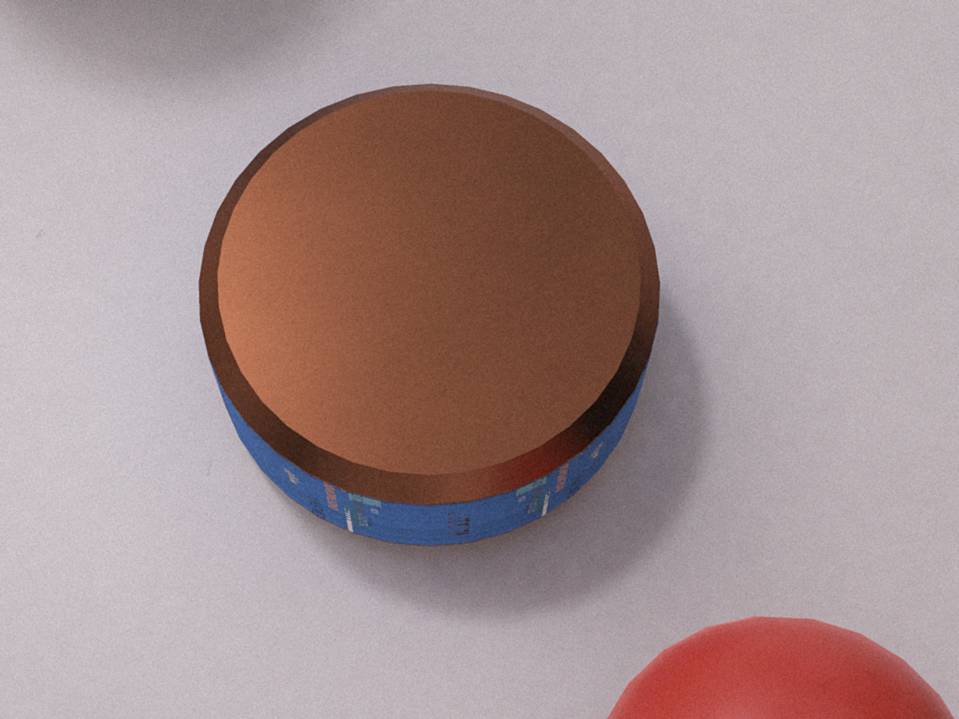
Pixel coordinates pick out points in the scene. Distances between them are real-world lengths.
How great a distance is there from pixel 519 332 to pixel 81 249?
0.100m

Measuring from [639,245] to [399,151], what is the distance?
0.048 m

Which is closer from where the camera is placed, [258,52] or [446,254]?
[446,254]

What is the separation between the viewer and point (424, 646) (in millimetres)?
316

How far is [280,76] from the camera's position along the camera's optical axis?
0.363 m

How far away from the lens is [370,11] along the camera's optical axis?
0.369m

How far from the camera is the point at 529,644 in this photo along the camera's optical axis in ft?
1.040

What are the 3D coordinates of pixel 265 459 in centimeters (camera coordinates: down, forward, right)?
(1.9, 31.1, -3.9)

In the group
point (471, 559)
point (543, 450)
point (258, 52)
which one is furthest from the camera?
point (258, 52)

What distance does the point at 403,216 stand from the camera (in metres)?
0.311

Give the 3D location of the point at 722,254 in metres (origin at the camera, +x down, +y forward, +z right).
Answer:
(-0.022, 0.348, 0.050)

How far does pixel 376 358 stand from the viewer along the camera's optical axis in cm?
30.0

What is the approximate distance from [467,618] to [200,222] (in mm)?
100

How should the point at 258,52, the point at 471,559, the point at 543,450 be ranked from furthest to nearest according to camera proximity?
the point at 258,52, the point at 471,559, the point at 543,450

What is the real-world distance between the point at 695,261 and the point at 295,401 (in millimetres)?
96

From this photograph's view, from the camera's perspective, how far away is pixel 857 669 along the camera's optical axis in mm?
262

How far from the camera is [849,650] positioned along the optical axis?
0.874ft

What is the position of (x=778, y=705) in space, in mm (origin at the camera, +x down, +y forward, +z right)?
(52, 256, 45)

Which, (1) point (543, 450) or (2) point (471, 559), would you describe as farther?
(2) point (471, 559)

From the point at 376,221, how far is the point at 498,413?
1.72 inches

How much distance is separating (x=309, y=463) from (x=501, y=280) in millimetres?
48

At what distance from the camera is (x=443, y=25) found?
0.368 metres

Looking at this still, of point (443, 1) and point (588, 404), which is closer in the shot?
point (588, 404)
